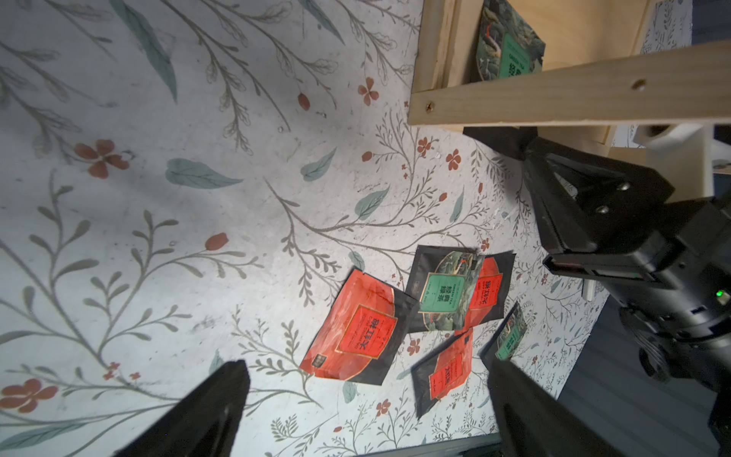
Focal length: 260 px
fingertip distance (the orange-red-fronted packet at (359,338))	114 millimetres
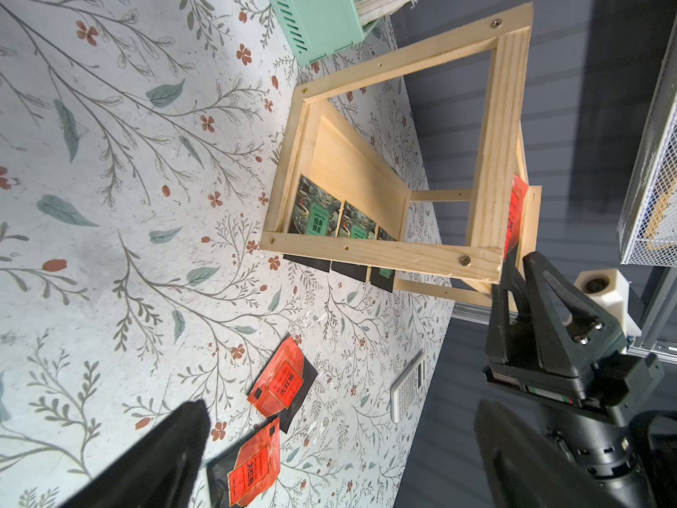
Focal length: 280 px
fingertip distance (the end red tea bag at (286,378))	278 millimetres
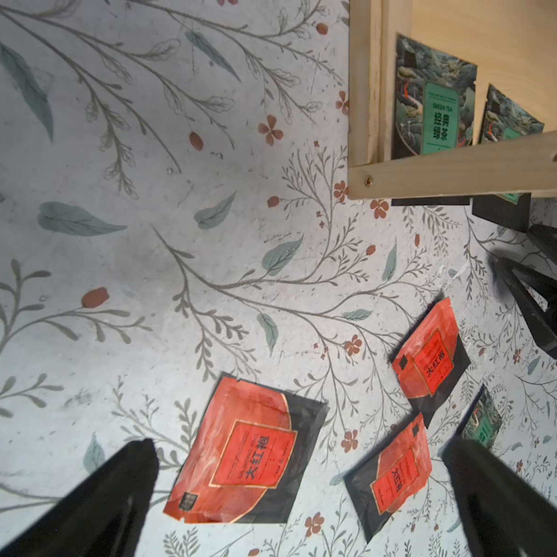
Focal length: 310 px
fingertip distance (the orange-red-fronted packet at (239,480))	125 millimetres
